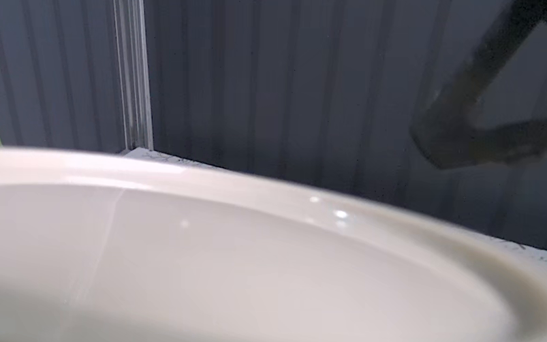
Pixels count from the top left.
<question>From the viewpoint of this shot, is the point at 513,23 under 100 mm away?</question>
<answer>no</answer>
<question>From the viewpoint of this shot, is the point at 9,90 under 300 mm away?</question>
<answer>no</answer>
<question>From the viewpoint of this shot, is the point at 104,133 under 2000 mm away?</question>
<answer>yes</answer>
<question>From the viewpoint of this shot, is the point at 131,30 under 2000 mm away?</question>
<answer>yes</answer>
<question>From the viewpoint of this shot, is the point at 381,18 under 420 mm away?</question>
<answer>no</answer>
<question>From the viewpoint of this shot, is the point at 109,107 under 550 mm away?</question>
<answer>no</answer>
